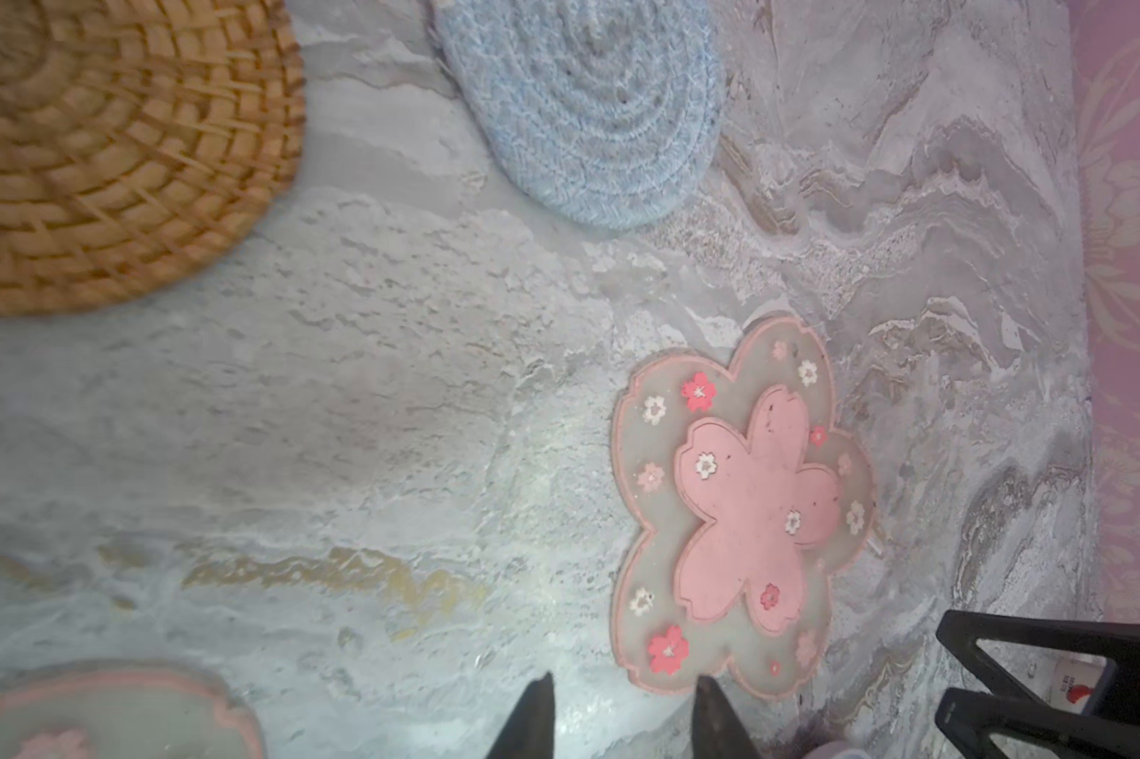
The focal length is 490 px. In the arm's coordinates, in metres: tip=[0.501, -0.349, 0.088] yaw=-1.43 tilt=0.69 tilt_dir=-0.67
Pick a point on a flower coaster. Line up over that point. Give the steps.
Flower coaster: at (747, 485)
Going straight down, the gripper lands at: (508, 599)
Offset right in the picture ≈ 0.101 m
Offset up in the picture ≈ 0.026 m
Picture right, in the arm's axes = (cos(yaw), sin(yaw)) = (cos(-1.43), sin(-1.43)) = (0.140, -0.990)
Picture up, in the arm's axes = (-sin(yaw), cos(yaw)) = (0.990, 0.140)
Move = offset right × picture right + offset up × picture up = 0.101 × (0.140, -0.990) + 0.026 × (0.990, 0.140) = (0.040, -0.096) m
Target = tip + move = (0.501, -0.349) + (0.040, -0.096) = (0.541, -0.445) m
Length of the move = √(0.040² + (-0.096)²) = 0.104 m
Lined up to begin with (within 0.02 m)? 0.104 ≥ 0.02, so no
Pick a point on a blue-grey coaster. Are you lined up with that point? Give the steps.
Blue-grey coaster: at (588, 79)
Going straight down, the gripper lands at: (508, 599)
Offset right in the picture ≈ 0.025 m
Offset up in the picture ≈ 0.153 m
Picture right, in the arm's axes = (cos(yaw), sin(yaw)) = (cos(-1.43), sin(-1.43)) = (0.140, -0.990)
Picture up, in the arm's axes = (-sin(yaw), cos(yaw)) = (0.990, 0.140)
Move = offset right × picture right + offset up × picture up = 0.025 × (0.140, -0.990) + 0.153 × (0.990, 0.140) = (0.155, -0.003) m
Target = tip + move = (0.501, -0.349) + (0.155, -0.003) = (0.656, -0.352) m
Length of the move = √(0.155² + (-0.003)²) = 0.155 m
Lined up (within 0.02 m)? 0.155 ≥ 0.02, so no
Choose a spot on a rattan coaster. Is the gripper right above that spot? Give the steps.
Rattan coaster: at (121, 115)
Going straight down, the gripper lands at: (508, 599)
Offset right in the picture ≈ -0.084 m
Offset up in the picture ≈ 0.112 m
Picture right, in the arm's axes = (cos(yaw), sin(yaw)) = (cos(-1.43), sin(-1.43)) = (0.140, -0.990)
Picture up, in the arm's axes = (-sin(yaw), cos(yaw)) = (0.990, 0.140)
Move = offset right × picture right + offset up × picture up = -0.084 × (0.140, -0.990) + 0.112 × (0.990, 0.140) = (0.099, 0.099) m
Target = tip + move = (0.501, -0.349) + (0.099, 0.099) = (0.600, -0.250) m
Length of the move = √(0.099² + 0.099²) = 0.140 m
Lined up (within 0.02 m)? 0.140 ≥ 0.02, so no
